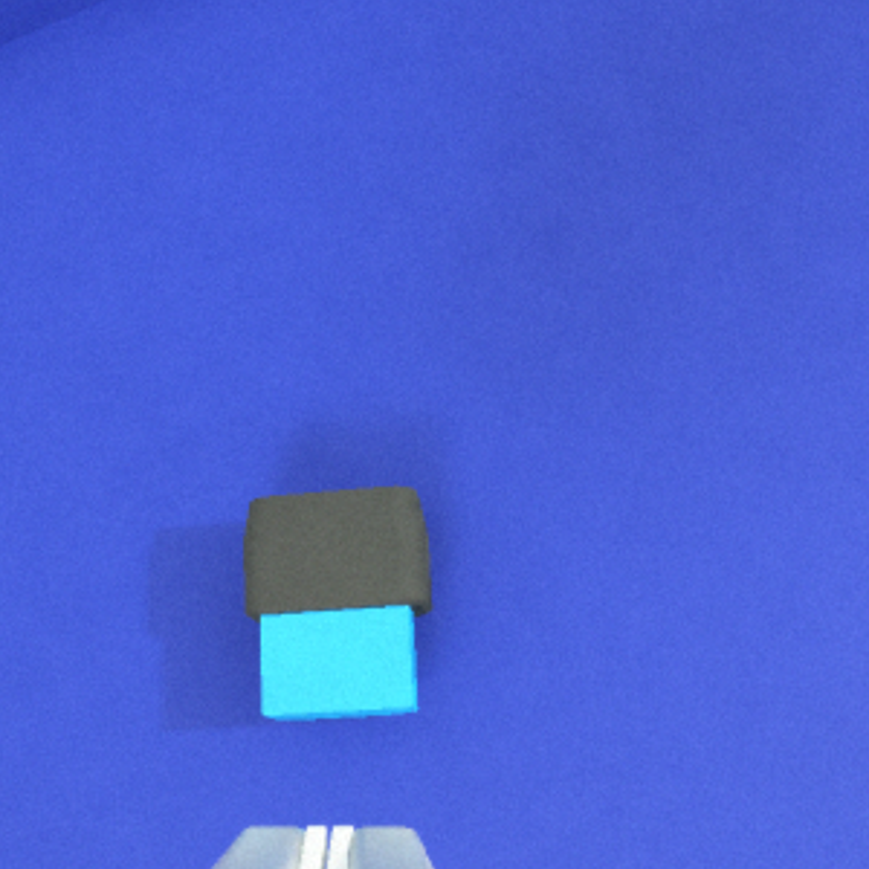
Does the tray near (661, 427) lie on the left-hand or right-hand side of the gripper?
right
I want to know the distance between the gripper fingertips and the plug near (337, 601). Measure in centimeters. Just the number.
5.6
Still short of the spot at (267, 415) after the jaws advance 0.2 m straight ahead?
No
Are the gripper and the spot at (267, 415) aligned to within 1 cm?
No
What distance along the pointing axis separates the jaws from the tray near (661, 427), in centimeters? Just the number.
7.9
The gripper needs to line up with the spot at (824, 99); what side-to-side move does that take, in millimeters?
right: 77
